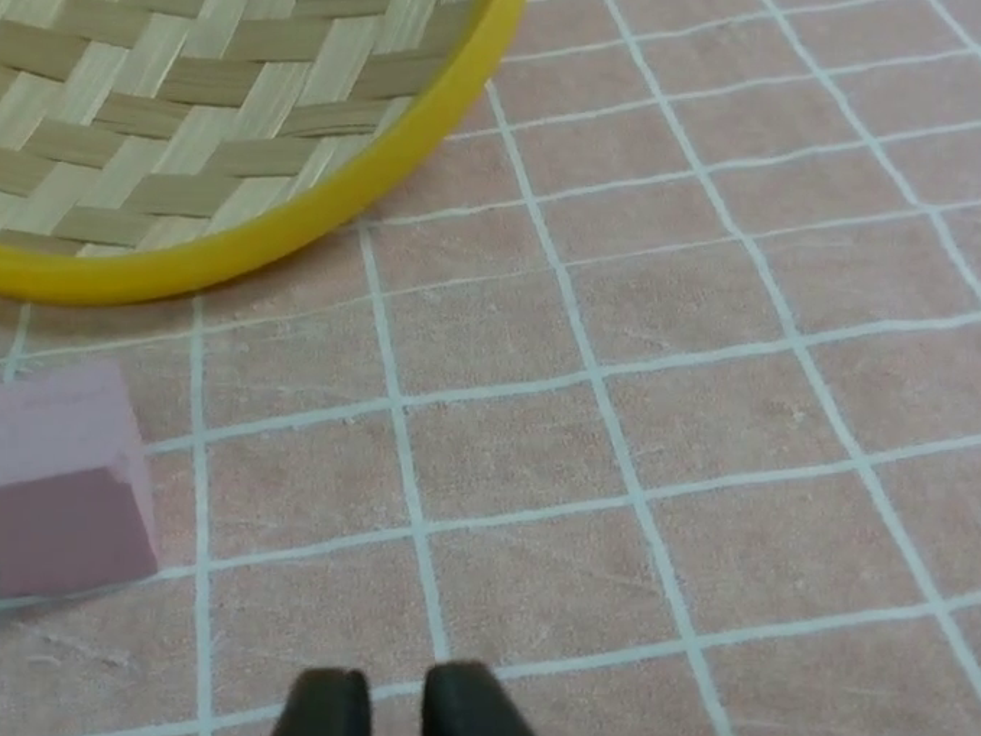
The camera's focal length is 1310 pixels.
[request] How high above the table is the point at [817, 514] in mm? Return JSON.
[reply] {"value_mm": 0}
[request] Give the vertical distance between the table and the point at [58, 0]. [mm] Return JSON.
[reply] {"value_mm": 27}
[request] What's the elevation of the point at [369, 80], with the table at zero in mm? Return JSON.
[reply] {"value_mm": 25}
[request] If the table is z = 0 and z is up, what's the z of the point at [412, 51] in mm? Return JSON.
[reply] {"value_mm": 30}
